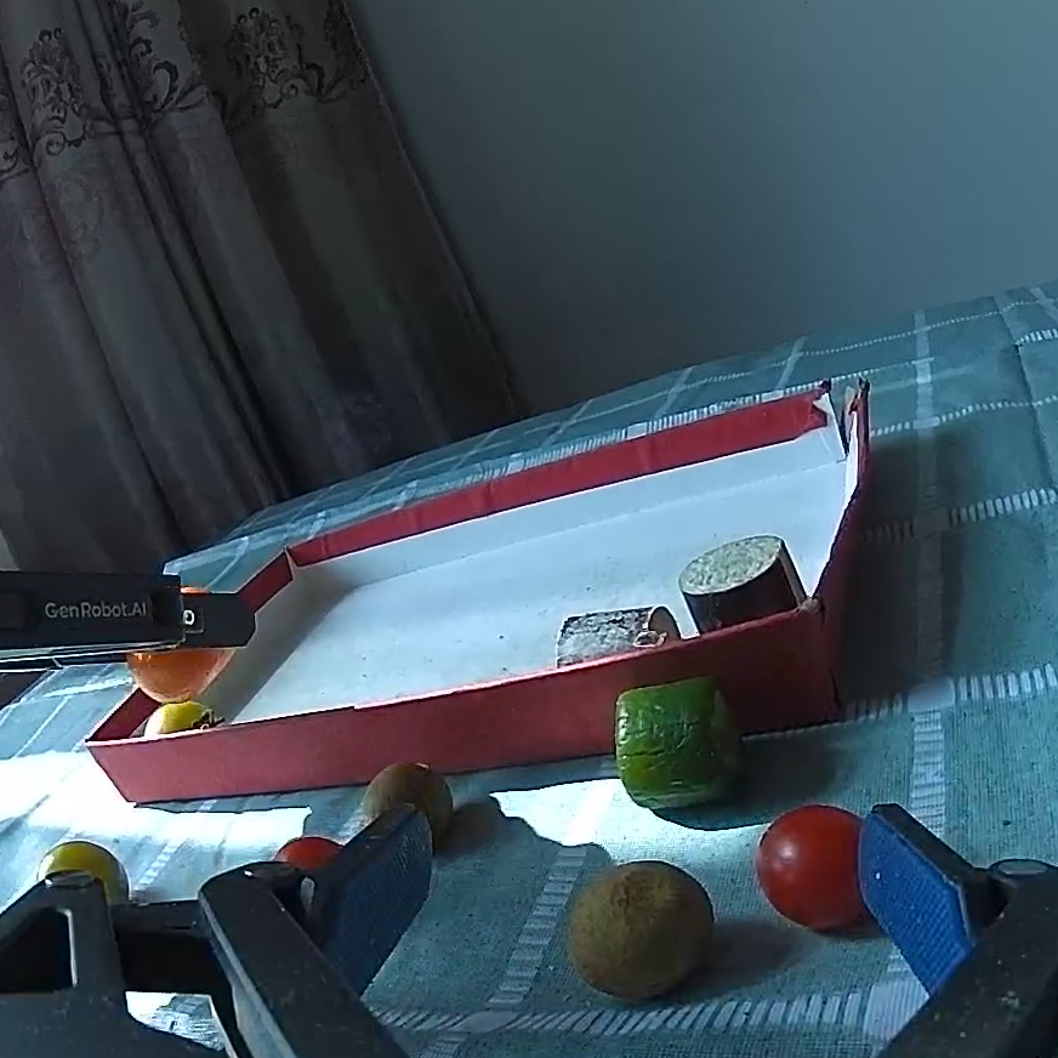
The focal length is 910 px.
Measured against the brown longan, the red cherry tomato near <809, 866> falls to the right in the image.
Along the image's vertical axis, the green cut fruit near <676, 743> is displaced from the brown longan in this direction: up.
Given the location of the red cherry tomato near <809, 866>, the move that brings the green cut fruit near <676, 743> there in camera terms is 0.024 metres right, 0.018 metres down and 0.045 metres back.
